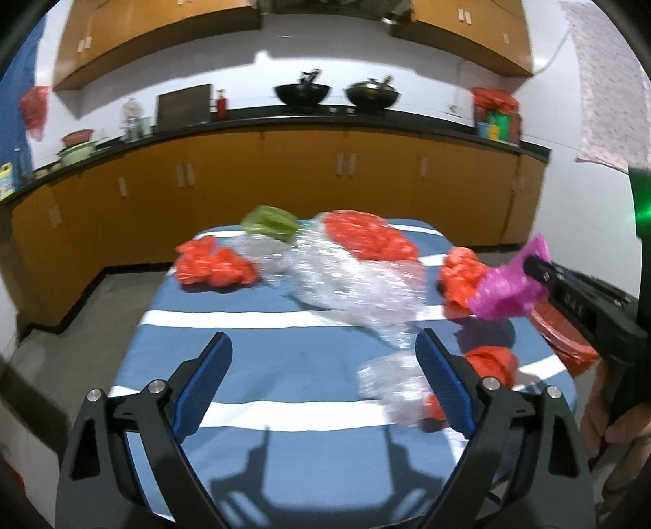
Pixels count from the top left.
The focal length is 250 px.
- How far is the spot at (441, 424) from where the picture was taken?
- 0.172 m
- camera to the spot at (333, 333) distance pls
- 0.278 m
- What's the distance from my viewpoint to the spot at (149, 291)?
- 1.122 m
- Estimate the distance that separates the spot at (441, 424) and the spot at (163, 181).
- 1.339 m
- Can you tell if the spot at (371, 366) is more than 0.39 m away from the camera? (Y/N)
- N
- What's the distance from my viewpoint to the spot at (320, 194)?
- 1.158 m
